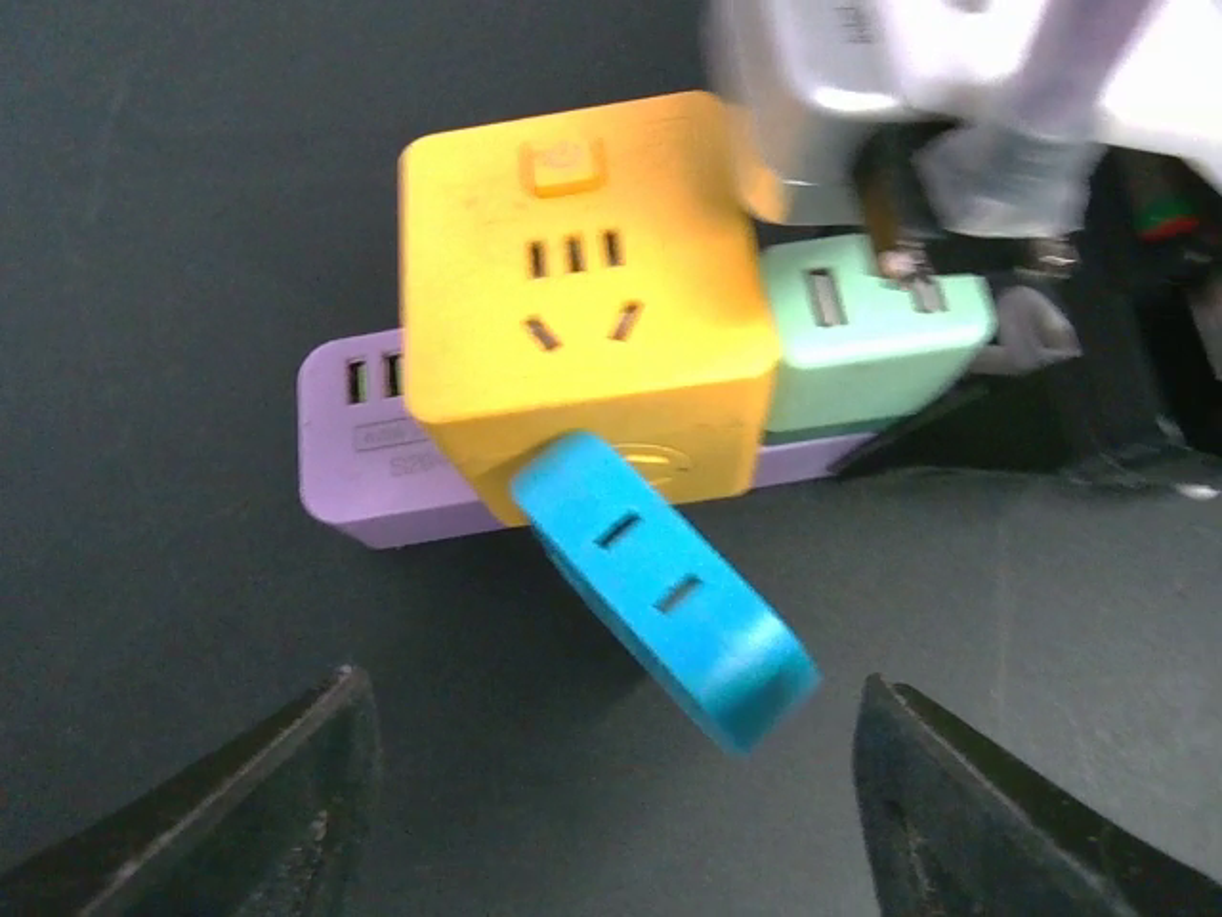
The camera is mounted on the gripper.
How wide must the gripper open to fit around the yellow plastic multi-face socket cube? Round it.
0.06 metres
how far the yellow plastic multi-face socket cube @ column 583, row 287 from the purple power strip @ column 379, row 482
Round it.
0.08 metres
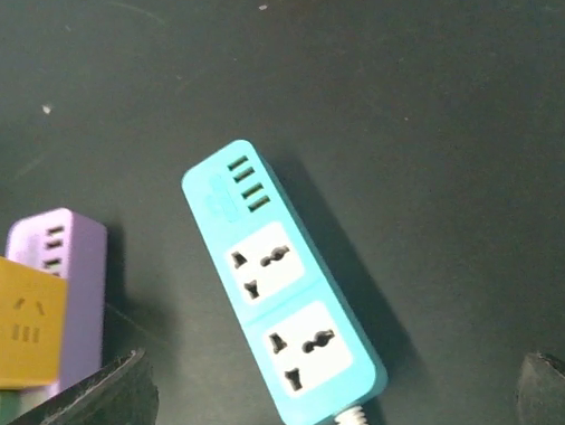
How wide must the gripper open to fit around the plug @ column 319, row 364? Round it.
0.05 metres
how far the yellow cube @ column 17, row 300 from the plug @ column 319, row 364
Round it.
0.16 metres
